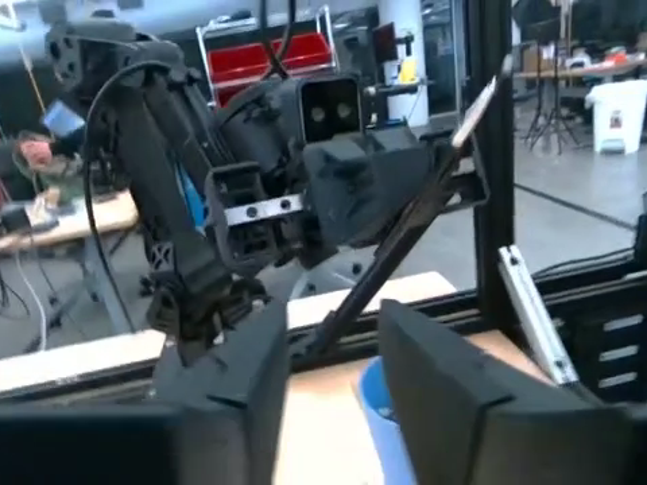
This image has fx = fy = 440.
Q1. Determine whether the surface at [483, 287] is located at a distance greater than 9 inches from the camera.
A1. yes

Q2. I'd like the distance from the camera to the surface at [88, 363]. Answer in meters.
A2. approximately 0.586 meters

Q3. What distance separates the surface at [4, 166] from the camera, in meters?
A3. approximately 2.441 meters

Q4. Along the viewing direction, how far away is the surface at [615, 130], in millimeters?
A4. approximately 4025 millimeters

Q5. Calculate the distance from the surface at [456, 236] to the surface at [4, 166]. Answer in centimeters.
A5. approximately 287.9 centimeters

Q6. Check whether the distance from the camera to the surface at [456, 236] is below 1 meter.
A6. no

